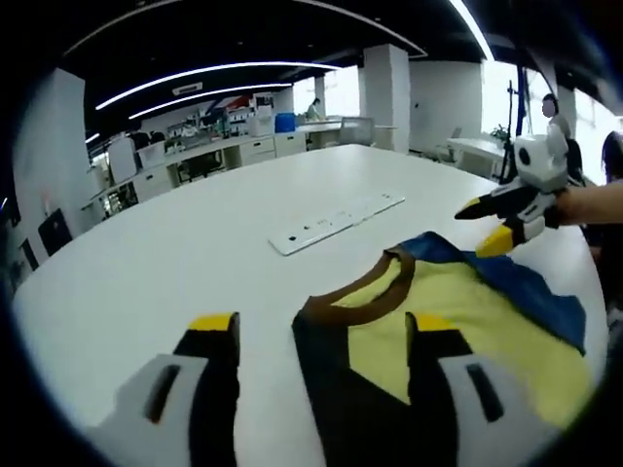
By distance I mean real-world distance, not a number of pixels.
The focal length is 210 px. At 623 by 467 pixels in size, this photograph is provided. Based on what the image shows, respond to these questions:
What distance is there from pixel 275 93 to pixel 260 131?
5698mm

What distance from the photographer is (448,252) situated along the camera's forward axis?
0.788 ft

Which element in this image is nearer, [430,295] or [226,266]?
[430,295]

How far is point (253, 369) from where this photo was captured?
0.142 meters

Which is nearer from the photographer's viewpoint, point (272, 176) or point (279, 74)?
point (272, 176)

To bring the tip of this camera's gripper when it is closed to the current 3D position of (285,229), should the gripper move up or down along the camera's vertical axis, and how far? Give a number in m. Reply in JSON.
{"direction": "up", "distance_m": 0.050}

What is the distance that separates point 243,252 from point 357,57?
617.9 cm

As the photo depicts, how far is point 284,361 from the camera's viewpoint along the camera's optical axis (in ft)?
0.494

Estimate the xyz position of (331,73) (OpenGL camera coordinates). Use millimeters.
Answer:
(352, 4906, -5142)

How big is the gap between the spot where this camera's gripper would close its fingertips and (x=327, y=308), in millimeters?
72

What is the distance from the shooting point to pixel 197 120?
175.90 inches

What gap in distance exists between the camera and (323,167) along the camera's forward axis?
658 mm

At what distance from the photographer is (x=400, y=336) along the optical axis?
158 mm

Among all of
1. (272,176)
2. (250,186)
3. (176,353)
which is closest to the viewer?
(176,353)

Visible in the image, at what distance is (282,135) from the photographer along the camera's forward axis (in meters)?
2.110

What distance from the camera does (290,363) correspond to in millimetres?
149

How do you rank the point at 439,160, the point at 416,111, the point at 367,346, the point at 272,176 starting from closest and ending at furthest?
the point at 367,346 < the point at 272,176 < the point at 439,160 < the point at 416,111

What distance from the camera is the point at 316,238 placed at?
1.014 feet

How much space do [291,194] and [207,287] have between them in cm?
30.3

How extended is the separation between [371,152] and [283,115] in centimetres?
181.3

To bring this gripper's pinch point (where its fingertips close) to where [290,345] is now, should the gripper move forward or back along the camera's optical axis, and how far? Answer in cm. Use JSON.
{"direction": "forward", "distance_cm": 4.0}

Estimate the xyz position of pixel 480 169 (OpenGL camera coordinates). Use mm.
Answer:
(1839, 675, -1759)

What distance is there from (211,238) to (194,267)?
7.4 cm

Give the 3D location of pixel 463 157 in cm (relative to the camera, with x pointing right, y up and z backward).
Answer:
(165.1, 82.1, -183.6)

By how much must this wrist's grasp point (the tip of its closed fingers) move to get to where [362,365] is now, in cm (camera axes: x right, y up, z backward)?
(3.7, -6.2, -1.5)

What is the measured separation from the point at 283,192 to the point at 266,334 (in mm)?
368

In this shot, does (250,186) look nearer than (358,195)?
No
